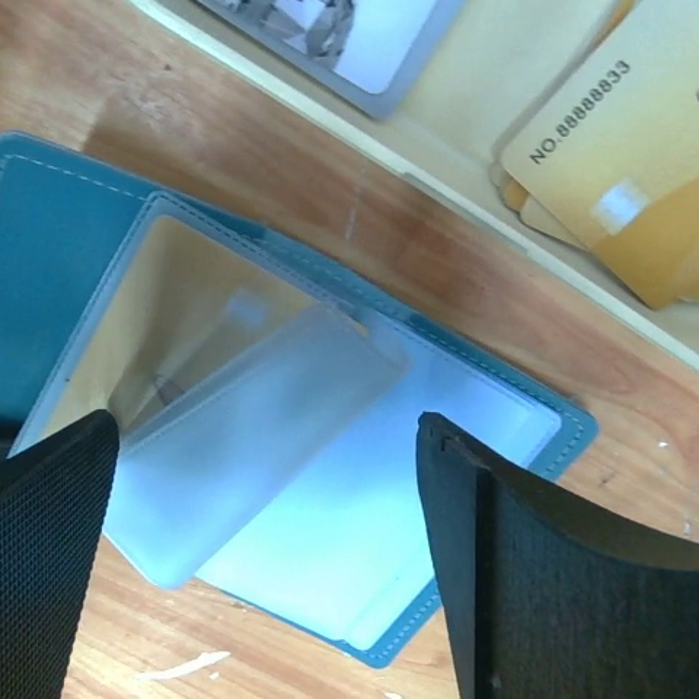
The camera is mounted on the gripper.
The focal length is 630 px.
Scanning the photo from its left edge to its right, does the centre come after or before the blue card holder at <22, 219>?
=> after
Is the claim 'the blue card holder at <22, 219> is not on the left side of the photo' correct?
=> no
